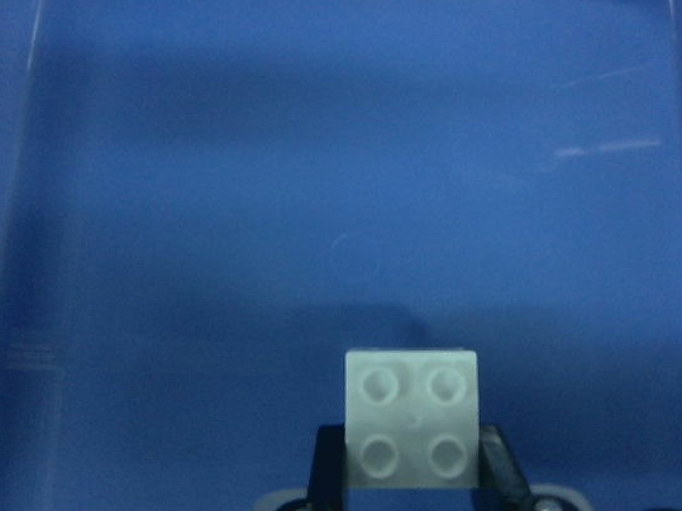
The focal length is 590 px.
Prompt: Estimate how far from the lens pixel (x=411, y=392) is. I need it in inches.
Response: 5.7

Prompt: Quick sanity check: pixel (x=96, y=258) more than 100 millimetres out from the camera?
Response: yes

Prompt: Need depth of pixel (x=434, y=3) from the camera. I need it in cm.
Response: 20.3

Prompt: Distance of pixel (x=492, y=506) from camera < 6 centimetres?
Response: no

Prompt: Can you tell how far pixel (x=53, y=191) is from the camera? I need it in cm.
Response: 19.0

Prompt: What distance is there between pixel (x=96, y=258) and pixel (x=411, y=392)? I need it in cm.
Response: 10.7

